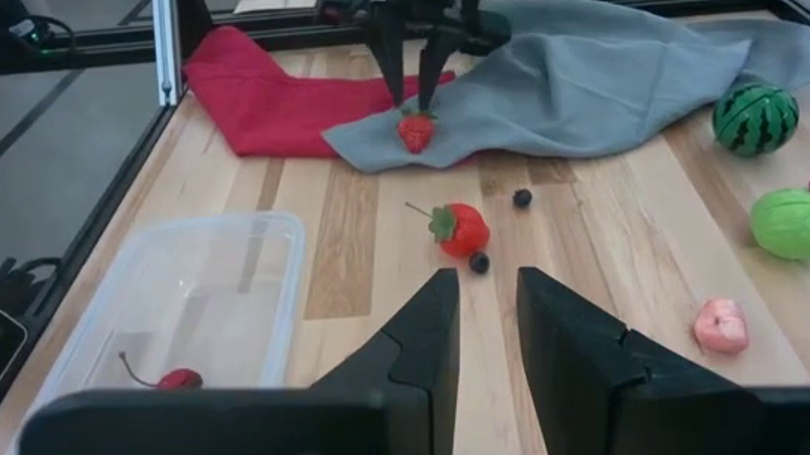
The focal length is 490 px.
Input: Is the striped melon at x=755, y=115 on the left or right of the gripper as seen in the photo?
Output: right
Input: By how much, and which way, is the green fruit at x=792, y=223 off to the side of the gripper? In cm, please. Roughly is fine.
Output: 22 right
Input: Check the distance from my fingertips to the red fruit at x=461, y=228. In cm, please. Roughly is fine. Digits only.
Output: 24
